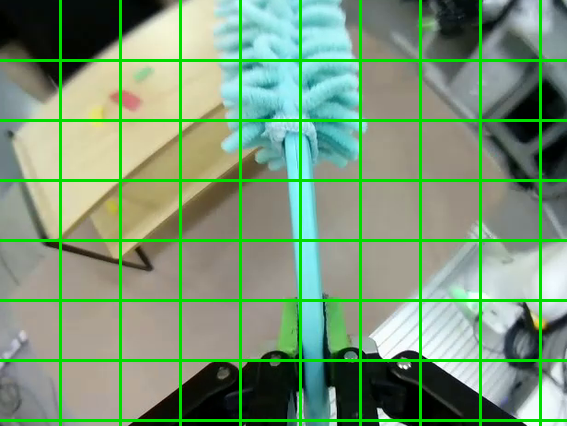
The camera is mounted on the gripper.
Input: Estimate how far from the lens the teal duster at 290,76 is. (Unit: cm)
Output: The depth is 13.0 cm.
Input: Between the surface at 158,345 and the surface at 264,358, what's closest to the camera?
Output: It's the surface at 264,358.
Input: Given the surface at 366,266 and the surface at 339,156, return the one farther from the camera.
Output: Probably the surface at 366,266.
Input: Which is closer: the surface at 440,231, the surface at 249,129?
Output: Pretty sure it's the surface at 249,129.
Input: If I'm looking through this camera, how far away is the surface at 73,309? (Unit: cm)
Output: It's roughly 63.5 cm from the lens.
